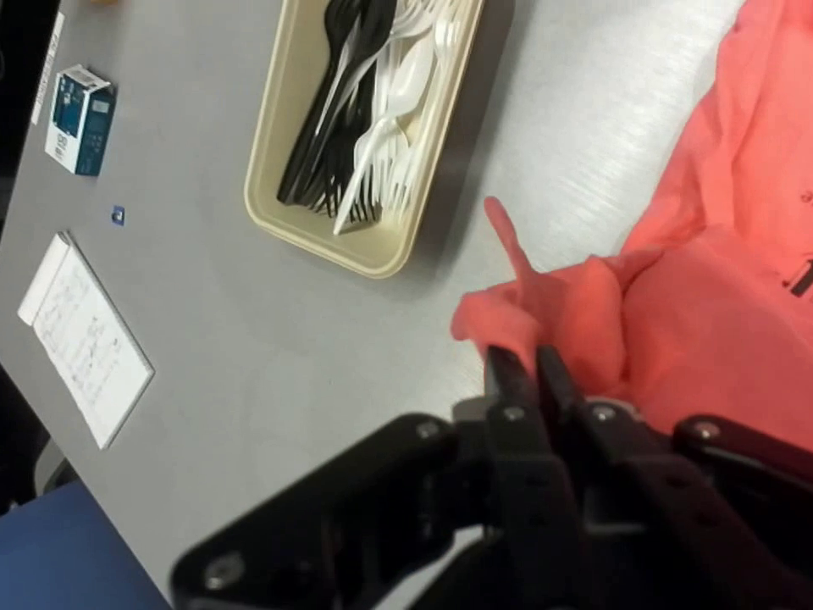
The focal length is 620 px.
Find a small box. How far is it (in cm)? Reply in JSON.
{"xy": [80, 118], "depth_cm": 61.5}
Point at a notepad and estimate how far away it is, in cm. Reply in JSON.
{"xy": [89, 348], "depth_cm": 68.1}
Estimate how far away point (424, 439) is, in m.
0.117
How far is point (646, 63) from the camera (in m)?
0.354
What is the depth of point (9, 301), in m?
0.772
